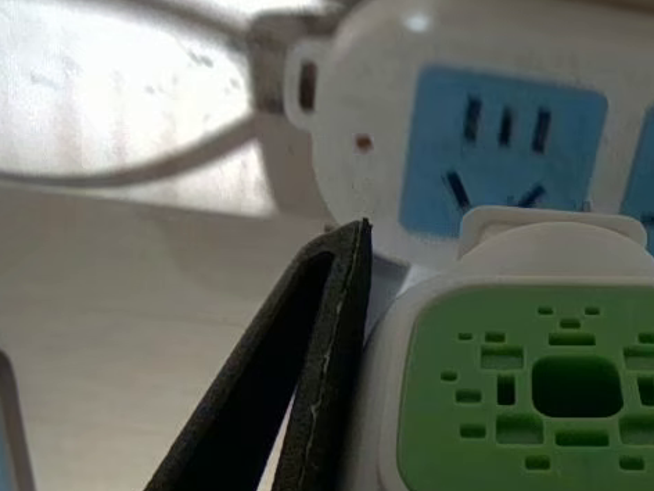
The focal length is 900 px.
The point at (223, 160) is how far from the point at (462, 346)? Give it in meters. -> 0.127
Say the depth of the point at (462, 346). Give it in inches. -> 3.5
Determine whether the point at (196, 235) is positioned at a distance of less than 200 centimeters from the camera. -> yes
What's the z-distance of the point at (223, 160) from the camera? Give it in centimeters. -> 20.7
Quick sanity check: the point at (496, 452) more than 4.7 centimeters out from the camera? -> yes
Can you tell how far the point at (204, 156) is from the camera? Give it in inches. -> 8.2
